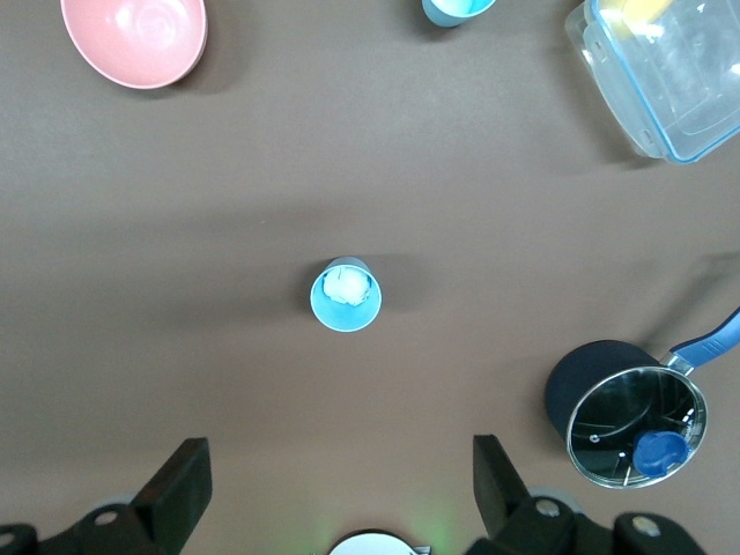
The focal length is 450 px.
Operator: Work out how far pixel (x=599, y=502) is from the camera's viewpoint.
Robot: around 26.3 inches
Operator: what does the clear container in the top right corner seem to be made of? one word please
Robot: glass
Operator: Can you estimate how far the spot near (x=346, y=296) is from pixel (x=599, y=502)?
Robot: around 20.0 inches
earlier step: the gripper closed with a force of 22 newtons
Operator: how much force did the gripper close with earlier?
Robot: it closed with a force of 22 newtons.
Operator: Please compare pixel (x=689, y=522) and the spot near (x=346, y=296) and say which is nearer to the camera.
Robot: the spot near (x=346, y=296)
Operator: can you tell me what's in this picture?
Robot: a robot's gripper fingers are at the bottom edge above a plain grey-brown surface with a pink bowl, two blue cups, a clear container and a dark pot with a blue handle.
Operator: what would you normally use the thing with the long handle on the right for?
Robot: cooking or heating food
